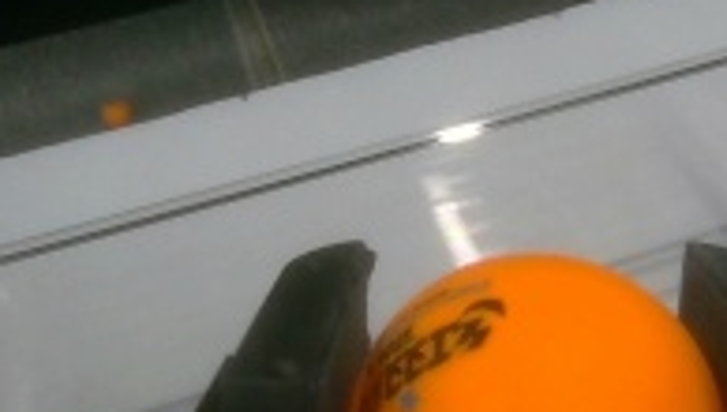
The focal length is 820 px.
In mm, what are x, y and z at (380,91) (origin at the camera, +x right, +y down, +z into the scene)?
(7, -41, 301)

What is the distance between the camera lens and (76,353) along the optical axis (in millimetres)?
238

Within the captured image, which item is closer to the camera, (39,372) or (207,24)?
(39,372)

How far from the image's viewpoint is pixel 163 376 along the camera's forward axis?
23.1 cm

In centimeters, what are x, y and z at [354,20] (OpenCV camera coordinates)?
(-1.1, -29.6, 133.6)

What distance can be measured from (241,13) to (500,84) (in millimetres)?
1123

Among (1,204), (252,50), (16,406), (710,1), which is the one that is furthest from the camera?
(252,50)

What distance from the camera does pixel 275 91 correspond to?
30.6 cm

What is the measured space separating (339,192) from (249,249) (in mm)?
34

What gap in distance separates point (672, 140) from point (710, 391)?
0.20m

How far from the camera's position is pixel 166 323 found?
0.795ft

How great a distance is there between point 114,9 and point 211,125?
1017 mm

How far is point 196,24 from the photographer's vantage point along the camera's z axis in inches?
53.23

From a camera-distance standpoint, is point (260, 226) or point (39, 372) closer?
point (39, 372)

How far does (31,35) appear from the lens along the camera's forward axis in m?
1.19

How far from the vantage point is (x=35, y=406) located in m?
0.23

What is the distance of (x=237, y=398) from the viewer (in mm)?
71

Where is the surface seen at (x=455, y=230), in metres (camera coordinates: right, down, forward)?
(0.029, 0.008, 0.252)

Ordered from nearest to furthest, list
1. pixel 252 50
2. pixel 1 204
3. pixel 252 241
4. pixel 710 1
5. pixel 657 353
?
pixel 657 353, pixel 252 241, pixel 1 204, pixel 710 1, pixel 252 50

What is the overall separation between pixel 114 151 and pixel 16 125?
1.04 m

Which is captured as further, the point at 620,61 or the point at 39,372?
the point at 620,61

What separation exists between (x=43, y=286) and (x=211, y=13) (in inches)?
46.11

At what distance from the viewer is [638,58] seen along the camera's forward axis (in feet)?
0.99
